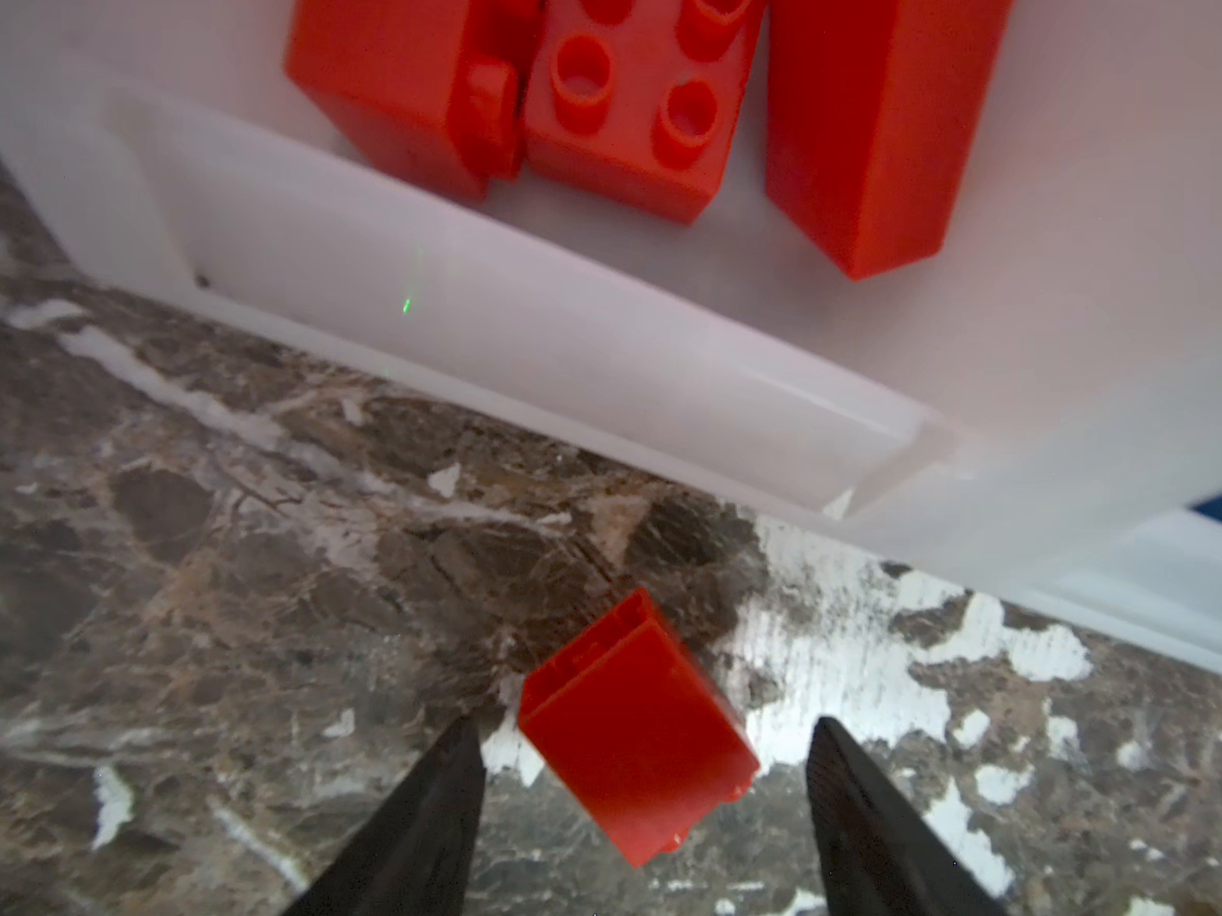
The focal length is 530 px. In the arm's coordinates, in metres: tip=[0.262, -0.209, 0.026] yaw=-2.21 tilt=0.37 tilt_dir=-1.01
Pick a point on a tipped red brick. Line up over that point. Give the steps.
Tipped red brick: pixel (634, 751)
Spot straight below the gripper: (633, 731)
Error right in the image ~ 0.000 m
Error up in the image ~ -0.004 m
Image right, in the arm's axes = (cos(yaw), sin(yaw)) = (cos(-2.21), sin(-2.21)) = (-0.597, -0.803)
Image up, in the arm's axes = (-sin(yaw), cos(yaw)) = (0.803, -0.597)
Move = error right * image right + error up * image up = 0.000 * (-0.597, -0.803) + (-0.004) * (0.803, -0.597) = (-0.003, 0.002) m
Target = tip + move = (0.262, -0.209) + (-0.003, 0.002) = (0.259, -0.207) m
Distance to move = sqrt((-0.003)**2 + 0.002**2) = 0.004 m
Lined up already (within 0.02 m)? 0.004 < 0.02, so yes
